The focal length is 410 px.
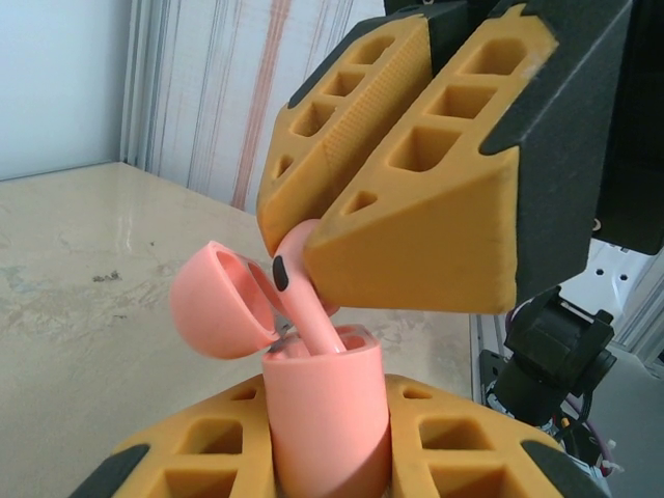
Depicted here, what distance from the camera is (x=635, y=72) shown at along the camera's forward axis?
0.282 feet

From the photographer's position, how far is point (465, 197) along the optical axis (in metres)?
0.062

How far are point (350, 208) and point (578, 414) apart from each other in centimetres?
51.0

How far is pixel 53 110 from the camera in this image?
0.715 metres

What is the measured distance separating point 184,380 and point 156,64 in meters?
0.661

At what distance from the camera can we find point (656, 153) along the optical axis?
0.303ft

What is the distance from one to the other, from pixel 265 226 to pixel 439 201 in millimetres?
38

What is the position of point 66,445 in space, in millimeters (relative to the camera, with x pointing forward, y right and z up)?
(283, -184, -141)

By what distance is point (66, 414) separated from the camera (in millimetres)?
302

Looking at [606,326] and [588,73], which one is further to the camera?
[606,326]

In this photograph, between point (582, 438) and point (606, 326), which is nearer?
point (606, 326)

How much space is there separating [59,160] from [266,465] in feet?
2.915

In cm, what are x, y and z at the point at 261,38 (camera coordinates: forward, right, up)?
(71.0, -11.6, 36.6)

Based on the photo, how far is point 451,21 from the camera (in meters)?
0.101

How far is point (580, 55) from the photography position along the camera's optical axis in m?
0.064

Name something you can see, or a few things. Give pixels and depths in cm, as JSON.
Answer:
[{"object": "short stem", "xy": [308, 301], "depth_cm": 7.3}, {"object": "salmon-pink rounded plastic charging case", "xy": [327, 425], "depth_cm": 6.2}]

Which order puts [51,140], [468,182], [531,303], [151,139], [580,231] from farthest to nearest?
1. [151,139]
2. [51,140]
3. [531,303]
4. [580,231]
5. [468,182]

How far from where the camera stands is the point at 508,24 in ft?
0.258
